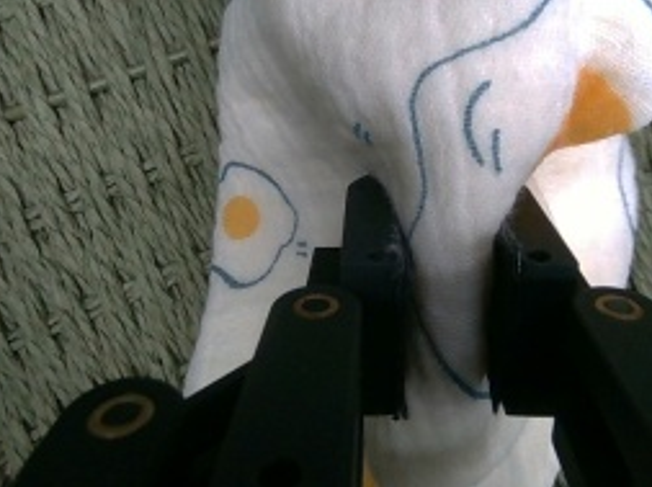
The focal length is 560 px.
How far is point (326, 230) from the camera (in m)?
0.109
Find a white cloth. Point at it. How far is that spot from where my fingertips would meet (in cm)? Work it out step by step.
Where the fingertips would meet: pixel (431, 220), depth ≈ 11.4 cm
White cloth: pixel (465, 6), depth ≈ 8.3 cm
Ahead = object depth - fingertip depth = 8.3 - 11.4 = -3.1 cm
Right of the fingertips ≈ 0.2 cm
Down from the fingertips ≈ -3.4 cm
Total distance = sqrt(ahead^2 + right^2 + down^2) = sqrt((-3.1)^2 + 0.2^2 + (-3.4)^2) = 4.6 cm
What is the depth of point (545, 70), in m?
0.083
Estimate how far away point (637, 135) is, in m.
0.150
